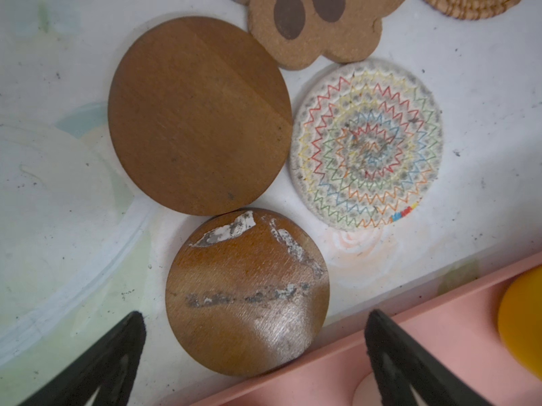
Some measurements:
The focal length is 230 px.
When the surface at (117,300) and the surface at (468,269) are compared by camera distance, the farther is the surface at (468,269).
When the surface at (168,24) and the surface at (517,234) are compared by camera distance, the farther is the surface at (517,234).
Measured point to point, the surface at (517,234) and the surface at (361,183) are thirteen centimetres apart.
From the lens, the surface at (361,183) is about sixteen centimetres away.
The estimated depth of the surface at (25,369) from the camera is fifteen centimetres.
The camera is separated from the surface at (468,133) by seventeen centimetres.
Measured point to point, the surface at (468,269) and the surface at (168,24) are twenty-six centimetres apart.
